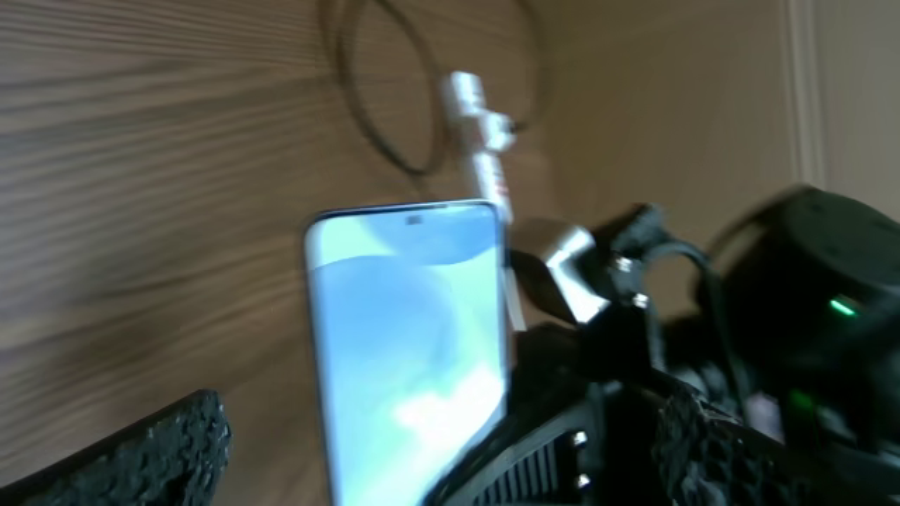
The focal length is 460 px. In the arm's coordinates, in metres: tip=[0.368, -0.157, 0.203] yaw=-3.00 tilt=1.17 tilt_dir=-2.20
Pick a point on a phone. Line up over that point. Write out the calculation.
Phone: at (404, 260)
Where the gripper would land: (36, 390)
Gap right in the picture ~ 0.042 m
Gap up in the picture ~ 0.049 m
Picture right, in the arm's axes = (cos(yaw), sin(yaw)) = (cos(-3.00), sin(-3.00)) = (-0.990, -0.141)
Picture up, in the arm's axes = (-sin(yaw), cos(yaw)) = (0.141, -0.990)
Move = gap right * picture right + gap up * picture up = 0.042 * (-0.990, -0.141) + 0.049 * (0.141, -0.990) = (-0.035, -0.054) m
Target = tip + move = (0.368, -0.157) + (-0.035, -0.054) = (0.333, -0.211) m
Length of the move = sqrt((-0.035)**2 + (-0.054)**2) = 0.064 m
Lined up before the move (within 0.02 m)? 0.064 >= 0.02, so no
